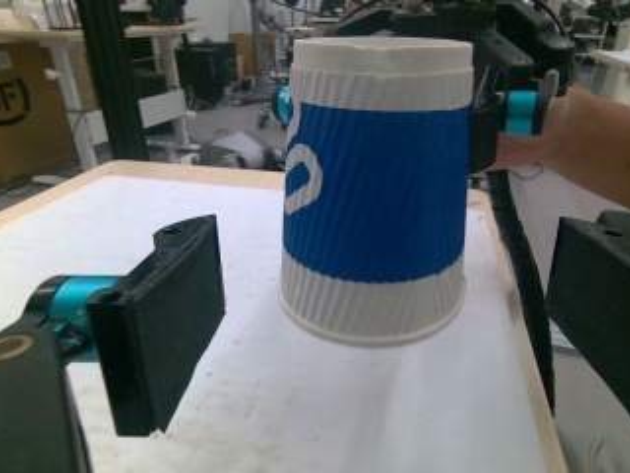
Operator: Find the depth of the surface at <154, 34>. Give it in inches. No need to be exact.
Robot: Depth: 93 in.
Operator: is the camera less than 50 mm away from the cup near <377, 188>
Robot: No.
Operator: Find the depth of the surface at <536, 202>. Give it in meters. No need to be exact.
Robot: The depth is 2.23 m.
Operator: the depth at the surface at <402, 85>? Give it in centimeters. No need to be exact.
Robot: Around 11 cm.
